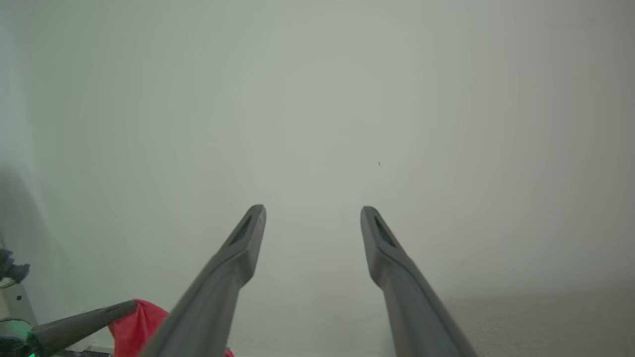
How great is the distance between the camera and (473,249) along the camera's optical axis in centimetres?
54.2

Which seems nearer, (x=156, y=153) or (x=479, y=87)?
(x=479, y=87)

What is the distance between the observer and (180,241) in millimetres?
662

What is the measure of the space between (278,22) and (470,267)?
27.55 inches

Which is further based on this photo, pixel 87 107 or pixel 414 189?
pixel 87 107

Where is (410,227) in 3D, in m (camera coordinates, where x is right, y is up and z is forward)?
(0.220, -0.068, 0.556)

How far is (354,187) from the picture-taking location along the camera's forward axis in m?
0.558

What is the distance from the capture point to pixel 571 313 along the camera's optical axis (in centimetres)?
33.2

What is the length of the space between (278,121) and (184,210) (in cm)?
34.6

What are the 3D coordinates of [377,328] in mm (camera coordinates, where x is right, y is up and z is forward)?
(163, -341, 622)

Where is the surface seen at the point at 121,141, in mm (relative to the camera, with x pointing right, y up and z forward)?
(-519, 153, 635)

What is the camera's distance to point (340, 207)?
0.573 m

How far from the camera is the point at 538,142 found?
473 millimetres

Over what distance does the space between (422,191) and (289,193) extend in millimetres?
308

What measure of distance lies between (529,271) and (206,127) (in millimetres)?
834

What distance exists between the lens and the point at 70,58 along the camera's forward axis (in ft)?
2.001

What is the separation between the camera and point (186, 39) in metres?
0.552

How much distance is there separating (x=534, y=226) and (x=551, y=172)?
4.71 inches

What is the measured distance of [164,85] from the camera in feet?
1.916

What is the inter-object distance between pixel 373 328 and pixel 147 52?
898 mm
